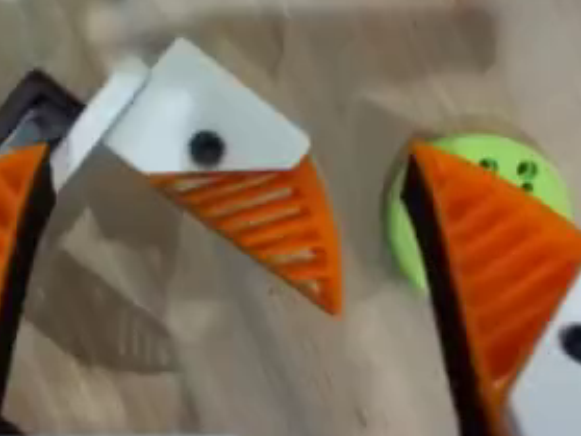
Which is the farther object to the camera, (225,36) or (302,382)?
(302,382)

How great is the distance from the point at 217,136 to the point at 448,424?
10.42 inches

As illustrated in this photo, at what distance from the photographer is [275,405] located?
0.43m

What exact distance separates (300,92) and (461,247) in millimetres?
258

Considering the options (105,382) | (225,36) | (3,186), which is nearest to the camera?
(3,186)

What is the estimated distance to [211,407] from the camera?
42.7cm

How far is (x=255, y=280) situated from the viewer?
16.23 inches

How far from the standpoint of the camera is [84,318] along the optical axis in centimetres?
41.4

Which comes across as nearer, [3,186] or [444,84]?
[3,186]

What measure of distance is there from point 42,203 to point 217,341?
263 millimetres

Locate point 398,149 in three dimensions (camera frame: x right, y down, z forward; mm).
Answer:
(55, -36, 399)

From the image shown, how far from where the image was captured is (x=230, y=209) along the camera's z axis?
0.24 metres

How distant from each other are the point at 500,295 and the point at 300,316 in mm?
288

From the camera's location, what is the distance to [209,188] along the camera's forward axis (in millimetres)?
241

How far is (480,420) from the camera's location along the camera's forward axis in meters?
0.12

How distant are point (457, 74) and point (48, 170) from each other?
27.0 cm

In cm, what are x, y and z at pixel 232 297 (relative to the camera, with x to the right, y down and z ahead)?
(-3.2, 4.2, 41.4)

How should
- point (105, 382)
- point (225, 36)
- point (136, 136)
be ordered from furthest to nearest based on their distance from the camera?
point (105, 382) → point (225, 36) → point (136, 136)

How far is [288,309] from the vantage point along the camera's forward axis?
1.367 feet

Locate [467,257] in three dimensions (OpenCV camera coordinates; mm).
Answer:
(31, 7, 141)

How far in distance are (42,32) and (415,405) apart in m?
0.28

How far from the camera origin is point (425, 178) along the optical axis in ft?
0.53
